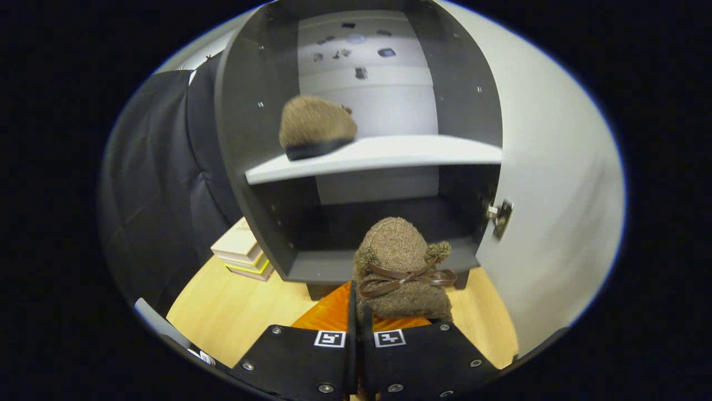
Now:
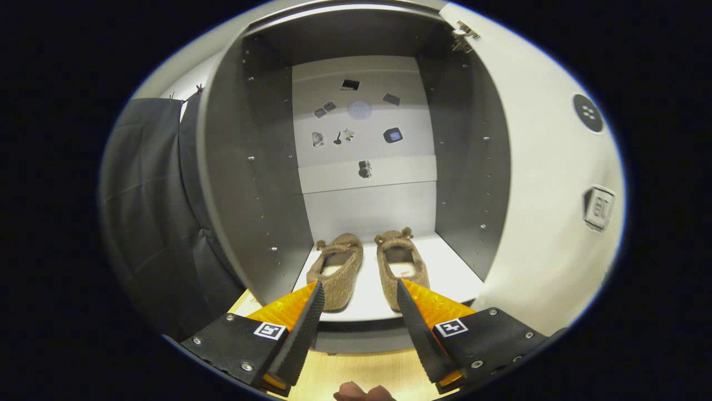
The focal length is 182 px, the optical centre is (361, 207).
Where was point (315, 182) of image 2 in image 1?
[314, 86]
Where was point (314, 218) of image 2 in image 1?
hidden
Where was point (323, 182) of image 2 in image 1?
[321, 85]
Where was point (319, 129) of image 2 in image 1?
[319, 51]
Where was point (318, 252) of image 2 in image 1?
hidden
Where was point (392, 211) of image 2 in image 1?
[390, 107]
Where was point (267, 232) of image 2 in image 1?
[260, 99]
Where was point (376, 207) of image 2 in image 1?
[374, 107]
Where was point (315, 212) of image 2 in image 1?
hidden
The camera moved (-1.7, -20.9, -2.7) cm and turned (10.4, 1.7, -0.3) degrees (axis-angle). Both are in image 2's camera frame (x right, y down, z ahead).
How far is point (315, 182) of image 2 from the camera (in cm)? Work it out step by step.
Match in image 1: (314, 86)
Lens distortion: too large to triangulate
Estimated depth ≈ 44.0 cm
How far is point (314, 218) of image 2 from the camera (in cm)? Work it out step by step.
Match in image 1: hidden, so can't triangulate
Estimated depth ≈ 46.8 cm
